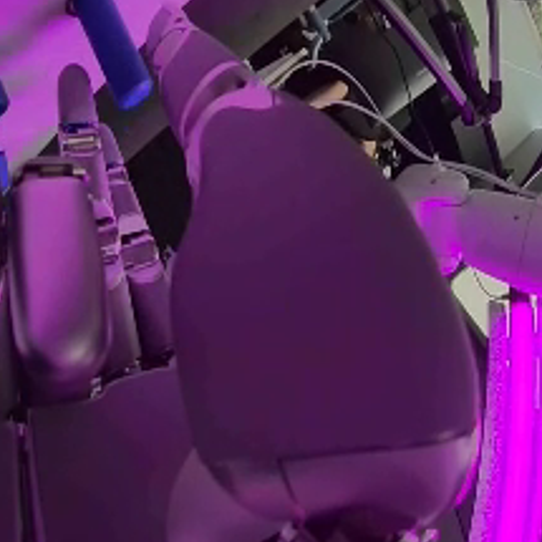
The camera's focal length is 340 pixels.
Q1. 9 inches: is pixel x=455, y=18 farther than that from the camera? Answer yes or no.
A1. Yes

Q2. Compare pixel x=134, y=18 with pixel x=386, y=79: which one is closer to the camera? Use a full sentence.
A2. Between pixel x=134, y=18 and pixel x=386, y=79, the lens is nearest to pixel x=134, y=18.

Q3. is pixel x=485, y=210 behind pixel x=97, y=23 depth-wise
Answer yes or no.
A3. Yes

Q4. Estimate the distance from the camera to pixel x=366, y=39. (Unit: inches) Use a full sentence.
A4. The range from the camera to pixel x=366, y=39 is 52.4 inches.

